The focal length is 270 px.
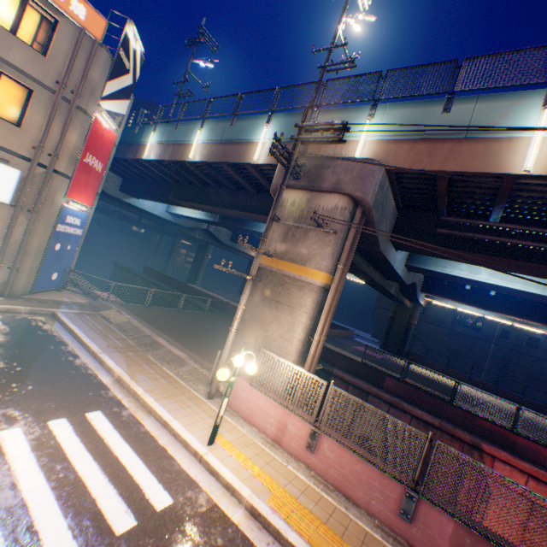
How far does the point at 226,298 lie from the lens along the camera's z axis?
34.3 meters

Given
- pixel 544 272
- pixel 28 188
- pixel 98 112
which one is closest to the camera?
pixel 544 272

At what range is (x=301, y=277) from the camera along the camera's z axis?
986 cm

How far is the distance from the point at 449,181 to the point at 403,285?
640 inches

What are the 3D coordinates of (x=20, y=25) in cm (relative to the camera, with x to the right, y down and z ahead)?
(-943, -927, 1021)

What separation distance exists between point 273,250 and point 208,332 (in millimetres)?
7703

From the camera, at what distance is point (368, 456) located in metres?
6.55

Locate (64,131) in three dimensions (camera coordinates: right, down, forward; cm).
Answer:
(-887, -604, 1161)

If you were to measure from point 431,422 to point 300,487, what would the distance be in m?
11.4

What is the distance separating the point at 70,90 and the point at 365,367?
20420 millimetres

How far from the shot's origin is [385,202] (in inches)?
422

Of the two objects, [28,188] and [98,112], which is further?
[98,112]

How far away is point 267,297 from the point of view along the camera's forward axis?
34.4 feet

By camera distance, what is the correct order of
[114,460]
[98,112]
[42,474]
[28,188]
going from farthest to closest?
1. [98,112]
2. [28,188]
3. [114,460]
4. [42,474]

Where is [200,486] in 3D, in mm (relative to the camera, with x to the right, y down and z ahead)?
(-1502, 4383, 5621)

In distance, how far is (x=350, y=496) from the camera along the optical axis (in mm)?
6371

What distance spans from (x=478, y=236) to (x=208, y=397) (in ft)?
37.4

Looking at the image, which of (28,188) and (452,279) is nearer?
(28,188)

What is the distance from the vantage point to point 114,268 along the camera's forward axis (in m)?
34.2

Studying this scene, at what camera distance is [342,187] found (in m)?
9.58

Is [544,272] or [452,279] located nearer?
[544,272]

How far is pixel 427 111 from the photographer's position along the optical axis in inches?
368

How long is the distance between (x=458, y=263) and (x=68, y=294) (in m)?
21.7
